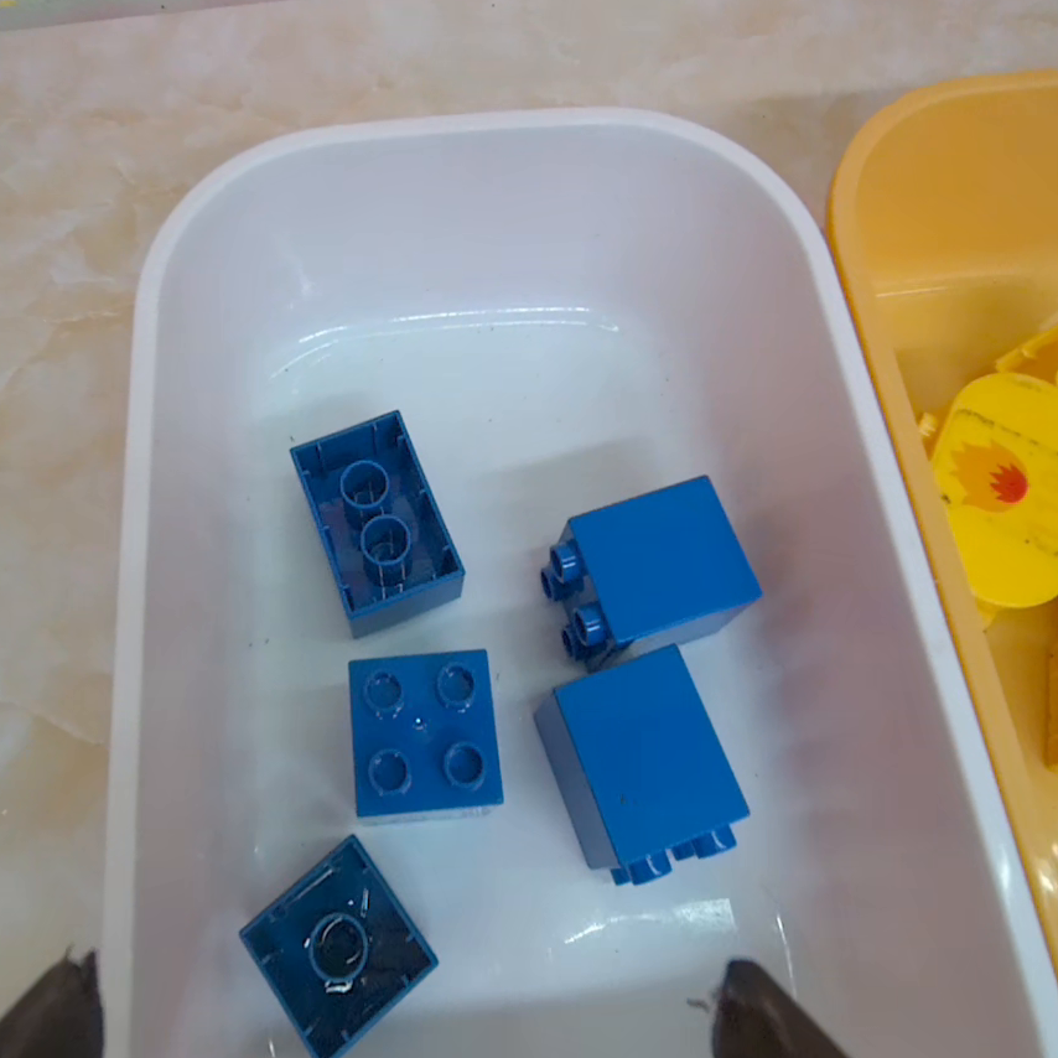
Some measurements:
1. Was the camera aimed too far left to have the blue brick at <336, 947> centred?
no
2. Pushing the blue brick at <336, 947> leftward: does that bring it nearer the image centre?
no
